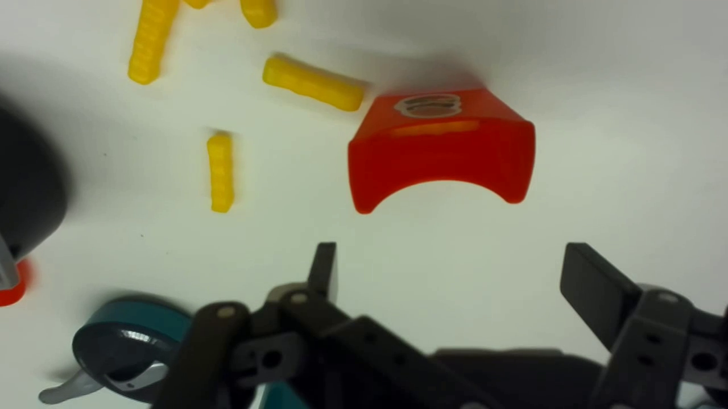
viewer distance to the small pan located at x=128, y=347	32.9 centimetres
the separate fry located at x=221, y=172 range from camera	25.5 centimetres
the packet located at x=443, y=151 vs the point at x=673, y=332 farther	the packet located at x=443, y=151
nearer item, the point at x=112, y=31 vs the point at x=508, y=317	the point at x=112, y=31
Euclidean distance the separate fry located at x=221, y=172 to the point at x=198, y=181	2.9 centimetres
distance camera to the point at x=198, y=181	27.4 centimetres
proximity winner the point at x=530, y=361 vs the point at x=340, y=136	the point at x=530, y=361
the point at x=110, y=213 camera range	29.5 centimetres
